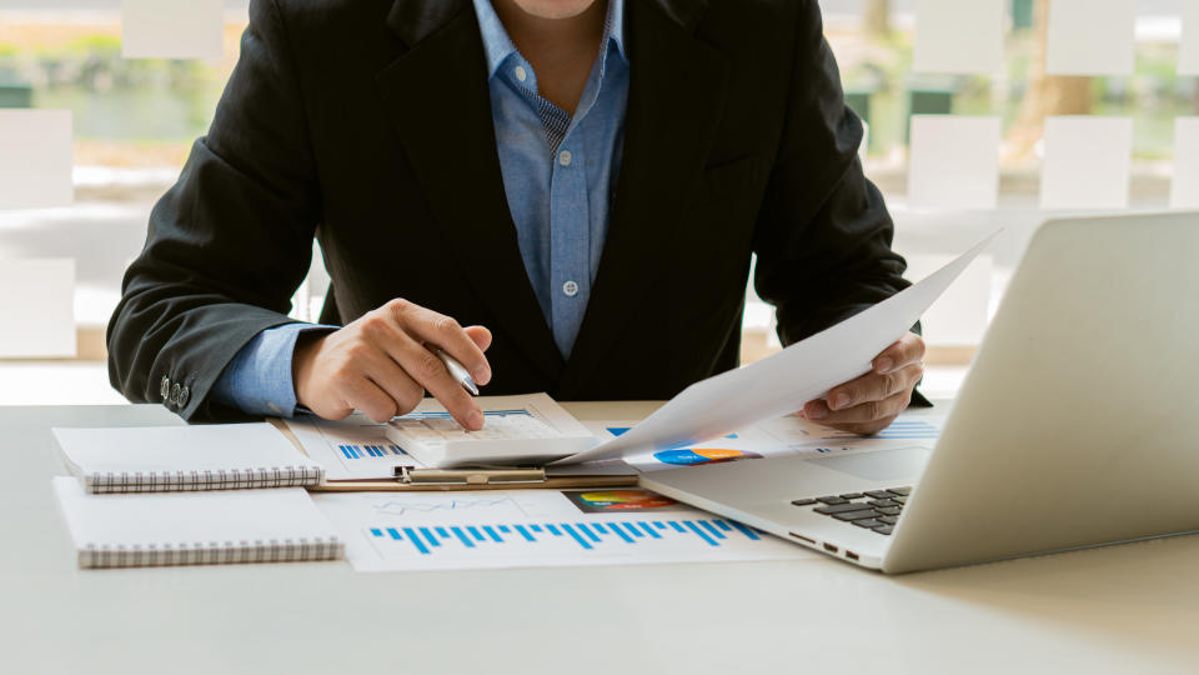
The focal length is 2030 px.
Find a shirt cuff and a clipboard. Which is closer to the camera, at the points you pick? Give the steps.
Shirt cuff: at (265, 373), depth ≈ 154.6 cm
Clipboard: at (461, 478), depth ≈ 137.0 cm
Depths: 137.0 < 154.6
Closer to the camera: clipboard
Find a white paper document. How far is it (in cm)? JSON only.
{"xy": [537, 530], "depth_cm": 127.6}
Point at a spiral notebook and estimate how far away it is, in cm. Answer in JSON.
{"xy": [196, 526], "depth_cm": 123.0}
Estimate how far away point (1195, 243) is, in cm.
115.6
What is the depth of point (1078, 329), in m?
1.141
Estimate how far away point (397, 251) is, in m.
1.861
